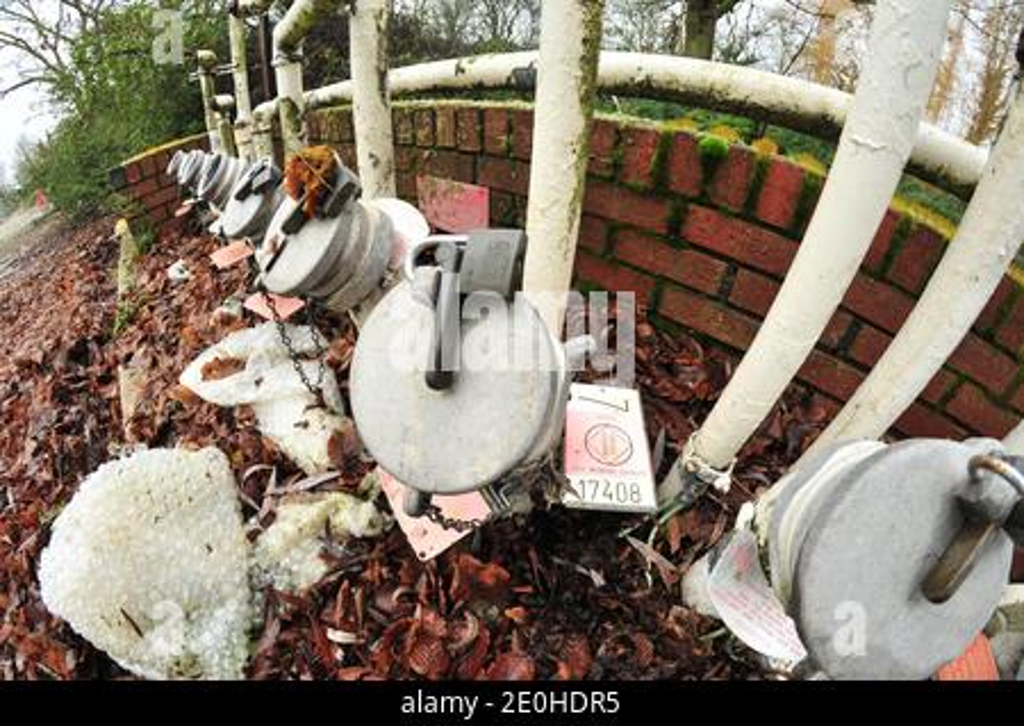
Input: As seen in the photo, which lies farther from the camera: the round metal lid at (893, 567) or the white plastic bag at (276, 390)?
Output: The white plastic bag.
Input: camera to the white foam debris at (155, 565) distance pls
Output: Roughly 55.8 centimetres.
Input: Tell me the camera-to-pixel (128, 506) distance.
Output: Roughly 56.7 centimetres.
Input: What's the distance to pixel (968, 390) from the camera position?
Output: Roughly 60.0 centimetres.
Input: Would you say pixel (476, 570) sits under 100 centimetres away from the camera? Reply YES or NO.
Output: YES.
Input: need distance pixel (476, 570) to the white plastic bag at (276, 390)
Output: Roughly 26.3 centimetres.
